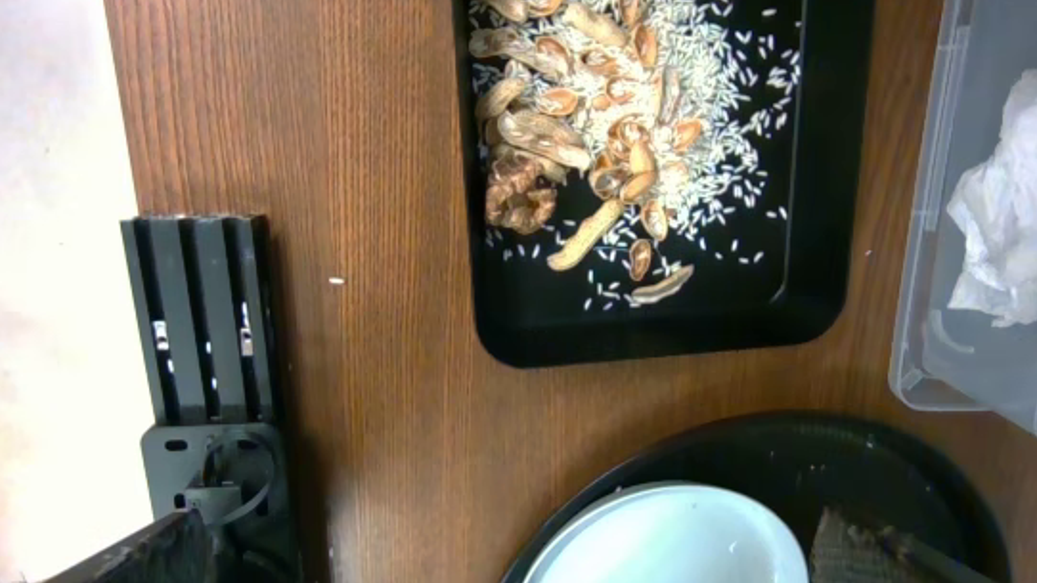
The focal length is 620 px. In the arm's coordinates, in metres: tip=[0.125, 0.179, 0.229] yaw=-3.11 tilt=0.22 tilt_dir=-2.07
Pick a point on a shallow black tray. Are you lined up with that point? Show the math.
Shallow black tray: at (808, 461)
Where the gripper would land: (463, 266)
Gap right in the image: about 0.207 m
Gap up in the image: about -0.121 m
Image right, in the arm's axes = (cos(yaw), sin(yaw)) = (cos(-3.11), sin(-3.11)) = (-1.000, -0.032)
Image up, in the arm's axes = (-sin(yaw), cos(yaw)) = (0.032, -1.000)
Move = gap right * image right + gap up * image up = 0.207 * (-1.000, -0.032) + (-0.121) * (0.032, -1.000) = (-0.211, 0.114) m
Goal = tip + move = (0.125, 0.179) + (-0.211, 0.114) = (-0.086, 0.293) m
Distance to move = sqrt((-0.211)^2 + 0.114^2) = 0.240 m
Lined up (within 0.02 m)? 0.240 >= 0.02, so no
